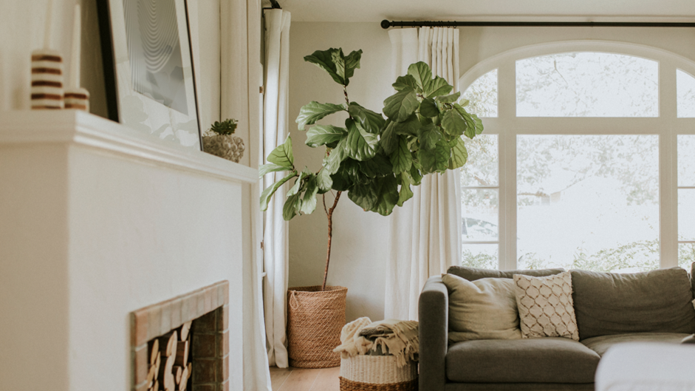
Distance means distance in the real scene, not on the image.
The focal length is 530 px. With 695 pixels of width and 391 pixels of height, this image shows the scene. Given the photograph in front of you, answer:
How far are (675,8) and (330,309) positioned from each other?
3.67m

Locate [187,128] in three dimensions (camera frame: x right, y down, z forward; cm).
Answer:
(-63, -26, 210)

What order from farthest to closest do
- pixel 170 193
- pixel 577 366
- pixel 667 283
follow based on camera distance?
pixel 667 283, pixel 577 366, pixel 170 193

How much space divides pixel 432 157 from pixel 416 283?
1.41m

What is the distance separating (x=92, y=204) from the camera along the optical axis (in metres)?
1.17

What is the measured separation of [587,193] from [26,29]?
4464mm

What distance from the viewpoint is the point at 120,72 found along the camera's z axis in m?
1.60

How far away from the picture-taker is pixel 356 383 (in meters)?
2.82

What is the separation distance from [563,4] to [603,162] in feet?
4.62

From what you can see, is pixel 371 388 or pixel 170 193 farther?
pixel 371 388

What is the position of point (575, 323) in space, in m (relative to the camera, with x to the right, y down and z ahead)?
(1.35, 0.76, 3.11)

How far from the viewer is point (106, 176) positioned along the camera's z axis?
1219mm

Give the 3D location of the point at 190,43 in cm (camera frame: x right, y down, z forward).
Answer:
(-65, -63, 222)

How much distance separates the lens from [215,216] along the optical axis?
6.53 ft

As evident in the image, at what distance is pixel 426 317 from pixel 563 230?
2463 millimetres

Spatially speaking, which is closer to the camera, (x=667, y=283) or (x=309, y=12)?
(x=667, y=283)

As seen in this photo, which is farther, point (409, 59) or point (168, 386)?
point (409, 59)

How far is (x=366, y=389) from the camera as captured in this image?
279cm

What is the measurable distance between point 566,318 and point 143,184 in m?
2.58

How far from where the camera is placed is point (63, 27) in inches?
55.8

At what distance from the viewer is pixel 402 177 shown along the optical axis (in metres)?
3.49

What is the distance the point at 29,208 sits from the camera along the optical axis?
108cm

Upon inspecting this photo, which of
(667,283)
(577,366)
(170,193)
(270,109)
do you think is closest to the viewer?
(170,193)
